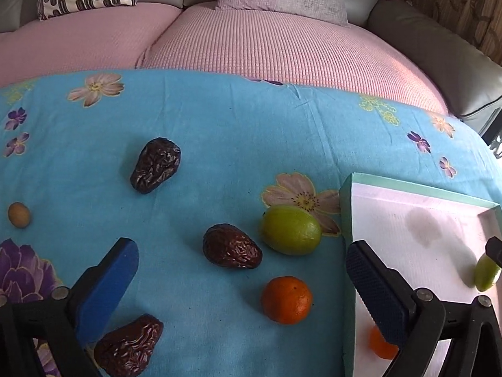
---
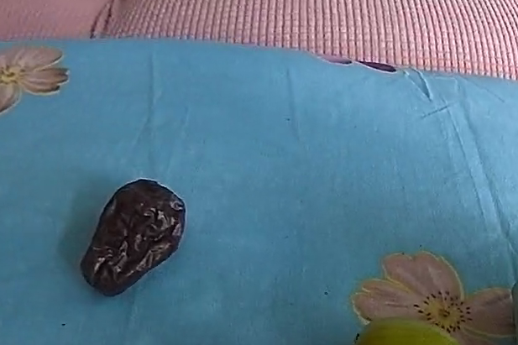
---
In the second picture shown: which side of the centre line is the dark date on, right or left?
left

